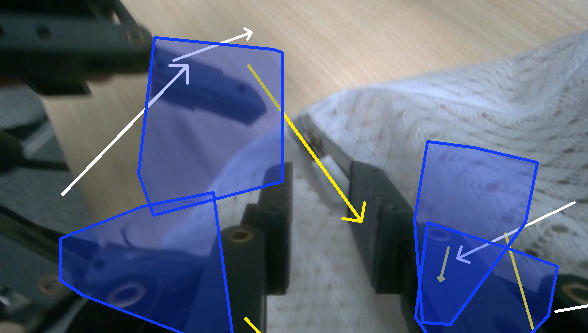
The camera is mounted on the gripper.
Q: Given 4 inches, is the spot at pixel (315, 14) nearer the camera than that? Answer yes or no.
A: No.
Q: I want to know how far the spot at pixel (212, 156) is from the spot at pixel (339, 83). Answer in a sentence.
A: Between the spot at pixel (212, 156) and the spot at pixel (339, 83), the distance is 2.7 inches.
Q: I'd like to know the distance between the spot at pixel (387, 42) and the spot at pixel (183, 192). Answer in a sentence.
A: The straight-line distance between the spot at pixel (387, 42) and the spot at pixel (183, 192) is 4.6 inches.
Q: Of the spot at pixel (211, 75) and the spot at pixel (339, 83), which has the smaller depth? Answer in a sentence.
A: In the depth comparison of the spot at pixel (211, 75) and the spot at pixel (339, 83), the closer one is the spot at pixel (211, 75).
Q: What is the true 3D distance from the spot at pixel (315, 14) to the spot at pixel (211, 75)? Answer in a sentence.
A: The segment joining the spot at pixel (315, 14) and the spot at pixel (211, 75) has a length of 3.0 inches.
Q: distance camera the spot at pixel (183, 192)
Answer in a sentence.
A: The depth of the spot at pixel (183, 192) is 5.6 inches.
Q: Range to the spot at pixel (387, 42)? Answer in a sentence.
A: In camera coordinates, the spot at pixel (387, 42) has a depth of 5.4 inches.
